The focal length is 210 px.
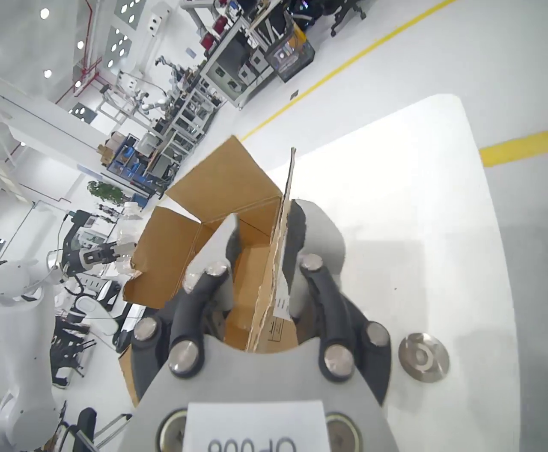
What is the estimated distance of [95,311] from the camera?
1852 millimetres

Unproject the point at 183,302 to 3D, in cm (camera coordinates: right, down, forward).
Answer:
(-2.9, 2.9, 7.1)

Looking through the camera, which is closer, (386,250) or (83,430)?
(386,250)

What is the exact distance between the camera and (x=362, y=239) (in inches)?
14.76

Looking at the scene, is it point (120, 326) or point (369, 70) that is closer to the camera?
point (369, 70)

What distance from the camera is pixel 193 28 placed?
4.94 metres

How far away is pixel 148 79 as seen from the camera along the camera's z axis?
5430 mm

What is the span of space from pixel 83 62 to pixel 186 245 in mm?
8328

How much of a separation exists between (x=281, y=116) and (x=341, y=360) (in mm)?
2655

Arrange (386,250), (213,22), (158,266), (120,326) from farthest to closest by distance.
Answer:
(213,22)
(120,326)
(158,266)
(386,250)

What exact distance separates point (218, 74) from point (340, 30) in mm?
1993

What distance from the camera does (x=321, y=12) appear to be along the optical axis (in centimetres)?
298.1

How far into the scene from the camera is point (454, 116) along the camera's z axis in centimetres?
33.5

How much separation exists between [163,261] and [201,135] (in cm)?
531.4

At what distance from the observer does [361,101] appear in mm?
1496

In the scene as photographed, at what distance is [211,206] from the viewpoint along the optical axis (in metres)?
0.47

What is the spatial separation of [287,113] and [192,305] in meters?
2.56

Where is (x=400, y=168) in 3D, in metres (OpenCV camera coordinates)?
(0.255, -0.098, 0.377)

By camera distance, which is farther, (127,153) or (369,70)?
(127,153)

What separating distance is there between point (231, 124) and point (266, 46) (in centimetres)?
135.9

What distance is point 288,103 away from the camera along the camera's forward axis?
7.873 feet

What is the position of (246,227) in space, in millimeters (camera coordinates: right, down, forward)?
(-50, 19, 496)

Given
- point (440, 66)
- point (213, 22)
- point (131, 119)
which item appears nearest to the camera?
point (440, 66)
